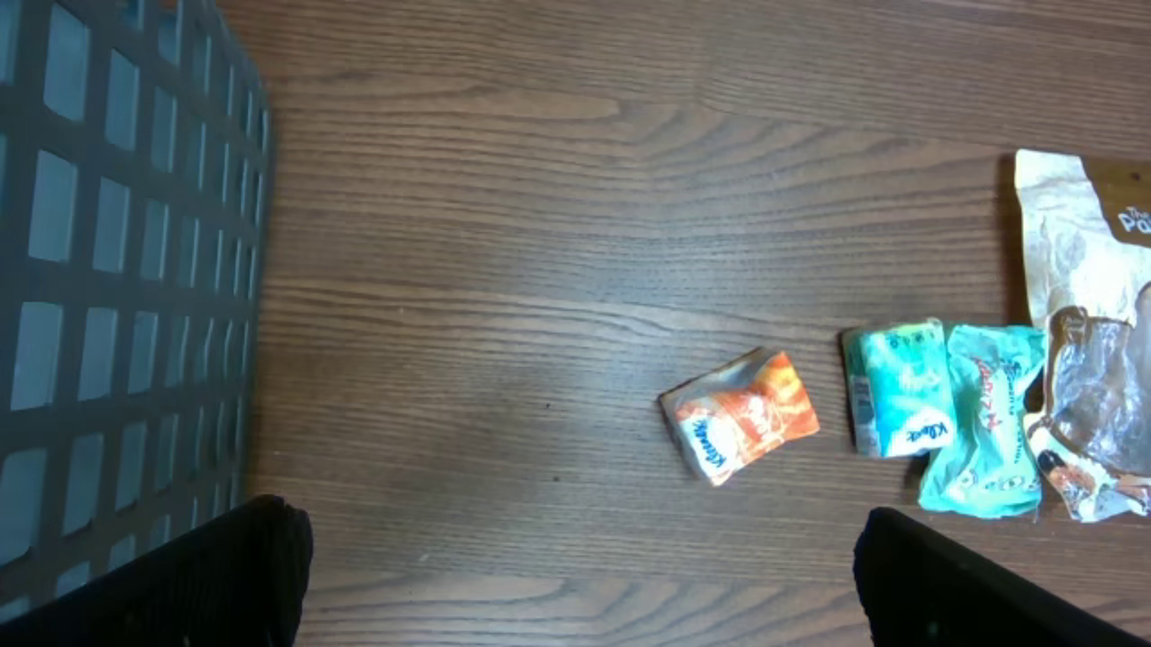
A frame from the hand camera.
Is the width of the small orange packet small enough for fingers that open to 30 mm? Write 1 for yes and 0 for no.
=> 0
Look at the grey plastic basket at (137, 155). Is the small orange packet farther from the camera than that, or closer?
=> farther
To bring the grey plastic basket at (137, 155) to the small orange packet, is the motion to the right or to the left in the image?
=> right
The grey plastic basket at (137, 155) remains still. In the picture, must the small orange packet travel down or up to get to it?
=> up
